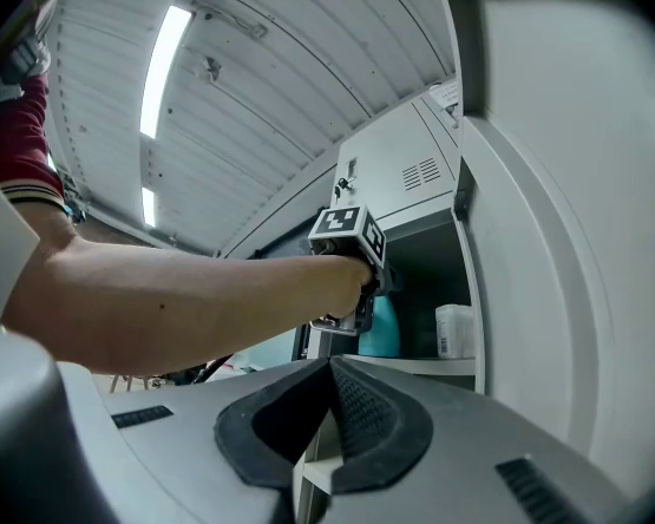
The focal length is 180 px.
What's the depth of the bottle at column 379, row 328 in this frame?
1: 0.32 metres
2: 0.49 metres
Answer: 1
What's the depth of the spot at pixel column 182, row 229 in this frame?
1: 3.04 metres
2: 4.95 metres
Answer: 1
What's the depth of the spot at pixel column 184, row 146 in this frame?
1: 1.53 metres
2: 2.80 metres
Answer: 1
